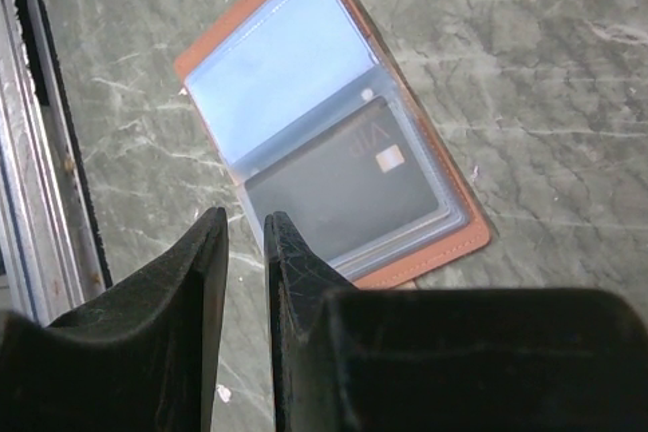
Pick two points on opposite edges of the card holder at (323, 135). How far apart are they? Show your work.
Physical span ≈ 9.8 cm
Edges: (237, 188), (405, 86)
Span in pixels = √((405 − 237)² + (188 − 86)²) = 197 px
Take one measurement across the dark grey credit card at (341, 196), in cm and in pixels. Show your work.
Physical span ≈ 5.2 cm
Edges: (312, 141), (366, 242)
Span in pixels = √((366 − 312)² + (242 − 141)²) = 115 px
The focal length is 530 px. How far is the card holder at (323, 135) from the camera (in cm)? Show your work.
Depth = focal length × physical span ÷ span in pixels = 530 × 9.8 ÷ 197 = 26.4 cm
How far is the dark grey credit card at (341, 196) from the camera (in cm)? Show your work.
Depth = focal length × physical span ÷ span in pixels = 530 × 5.2 ÷ 115 = 24.0 cm
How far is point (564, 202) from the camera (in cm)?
19.7
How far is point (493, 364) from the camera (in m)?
0.031
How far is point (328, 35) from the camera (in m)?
0.242
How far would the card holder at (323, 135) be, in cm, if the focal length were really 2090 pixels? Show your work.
Depth = focal length × physical span ÷ span in pixels = 2090 × 9.8 ÷ 197 = 104.0 cm
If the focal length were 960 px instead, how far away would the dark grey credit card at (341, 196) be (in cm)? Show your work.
Depth = focal length × physical span ÷ span in pixels = 960 × 5.2 ÷ 115 = 43.4 cm
